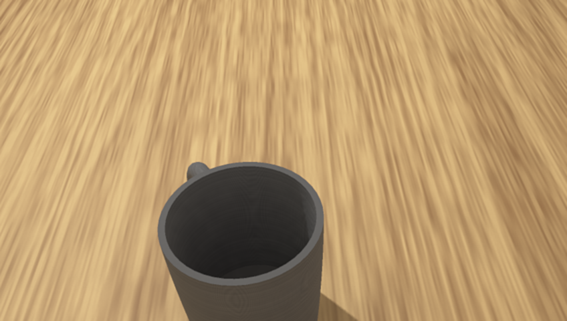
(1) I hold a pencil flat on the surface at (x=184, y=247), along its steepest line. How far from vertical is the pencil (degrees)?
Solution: 3
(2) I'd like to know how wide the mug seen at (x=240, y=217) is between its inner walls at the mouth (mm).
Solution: 66
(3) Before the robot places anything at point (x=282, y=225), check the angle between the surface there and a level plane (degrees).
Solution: 87
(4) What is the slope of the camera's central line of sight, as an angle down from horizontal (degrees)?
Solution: 42
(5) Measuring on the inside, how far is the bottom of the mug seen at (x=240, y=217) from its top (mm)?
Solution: 70
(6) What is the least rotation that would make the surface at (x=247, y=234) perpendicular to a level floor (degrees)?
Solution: 4
